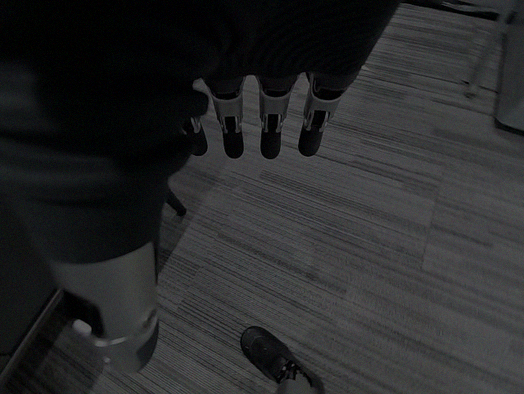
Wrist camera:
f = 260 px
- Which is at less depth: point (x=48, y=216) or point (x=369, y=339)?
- I'd say point (x=48, y=216).
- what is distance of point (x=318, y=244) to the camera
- That's 619 millimetres.
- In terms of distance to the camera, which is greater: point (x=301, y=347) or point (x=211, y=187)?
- Point (x=211, y=187) is more distant.
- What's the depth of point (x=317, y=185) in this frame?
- Roughly 688 millimetres from the viewpoint.
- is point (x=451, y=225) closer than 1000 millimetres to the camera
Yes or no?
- Yes
